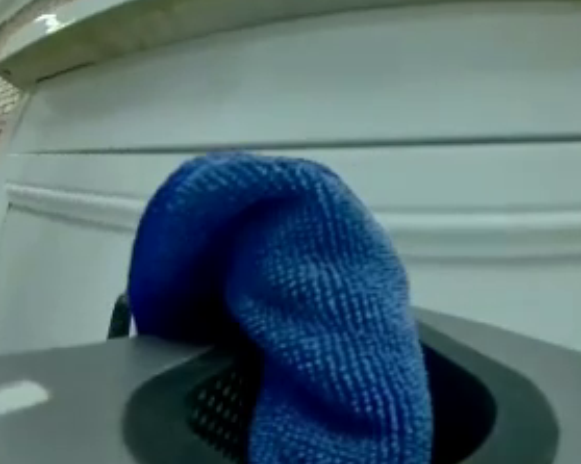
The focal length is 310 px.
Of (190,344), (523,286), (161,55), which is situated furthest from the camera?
(161,55)

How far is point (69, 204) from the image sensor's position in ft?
0.721

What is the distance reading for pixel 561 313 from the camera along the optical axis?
9.7 centimetres

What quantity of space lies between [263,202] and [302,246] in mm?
13

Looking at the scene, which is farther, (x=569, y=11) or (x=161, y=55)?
(x=161, y=55)

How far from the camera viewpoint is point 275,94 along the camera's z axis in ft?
0.530

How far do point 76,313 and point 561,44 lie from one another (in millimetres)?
330

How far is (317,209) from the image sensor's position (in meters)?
0.065

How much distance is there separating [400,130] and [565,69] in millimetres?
91

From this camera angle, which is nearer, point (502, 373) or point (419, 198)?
point (502, 373)

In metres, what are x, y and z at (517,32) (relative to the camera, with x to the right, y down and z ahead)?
(0.117, -0.099, 0.113)

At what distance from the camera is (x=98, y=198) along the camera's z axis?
20.5 cm

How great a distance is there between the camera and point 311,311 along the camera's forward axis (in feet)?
0.209

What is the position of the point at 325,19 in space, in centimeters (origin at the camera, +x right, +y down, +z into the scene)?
(1.8, -12.7, 16.0)

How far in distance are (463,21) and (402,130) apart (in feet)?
0.252

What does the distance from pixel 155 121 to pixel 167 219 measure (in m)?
0.159

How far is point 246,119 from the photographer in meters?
0.166

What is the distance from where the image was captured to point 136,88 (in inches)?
8.39

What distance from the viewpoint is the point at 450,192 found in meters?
0.118

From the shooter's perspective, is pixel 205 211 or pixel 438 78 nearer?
pixel 205 211

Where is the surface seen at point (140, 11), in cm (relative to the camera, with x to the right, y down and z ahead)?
(-11.5, -14.9, 18.2)

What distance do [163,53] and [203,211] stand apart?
20.9cm

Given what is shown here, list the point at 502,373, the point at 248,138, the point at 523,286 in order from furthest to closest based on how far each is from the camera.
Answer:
the point at 248,138
the point at 523,286
the point at 502,373
